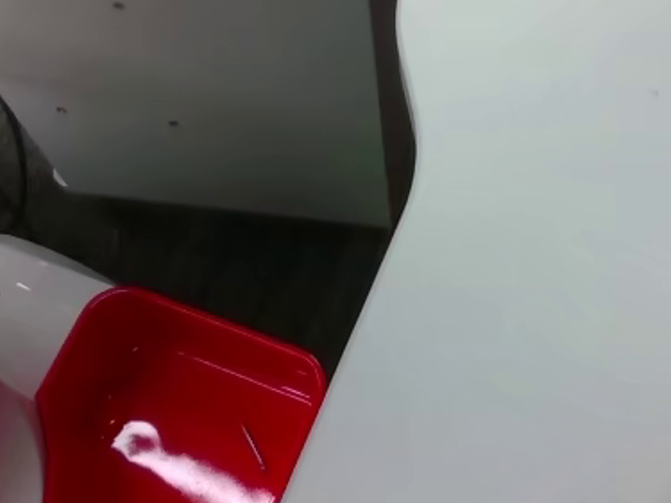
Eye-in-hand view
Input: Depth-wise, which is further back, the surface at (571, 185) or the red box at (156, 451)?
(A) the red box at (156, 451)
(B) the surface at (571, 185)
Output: A
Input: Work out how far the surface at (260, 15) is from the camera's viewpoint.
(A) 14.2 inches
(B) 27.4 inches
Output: B
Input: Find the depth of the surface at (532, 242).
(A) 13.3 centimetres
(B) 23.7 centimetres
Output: B
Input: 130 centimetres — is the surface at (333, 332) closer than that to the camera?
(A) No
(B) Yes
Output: B
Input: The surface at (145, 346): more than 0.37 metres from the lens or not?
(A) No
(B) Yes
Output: B
